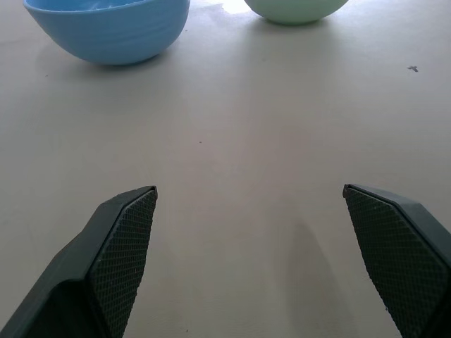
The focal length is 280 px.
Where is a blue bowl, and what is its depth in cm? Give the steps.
Position in the image: (110, 30)
Edges: (46, 32), (180, 32)
Size in the image = 180 - 46 = 134 px
Physical size ≈ 9.7 cm
Depth = focal length * physical size / size in the image = 280 * 9.7 / 134 = 20.3 cm
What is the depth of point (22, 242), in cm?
12.5
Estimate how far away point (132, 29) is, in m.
0.193
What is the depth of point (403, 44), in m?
0.229
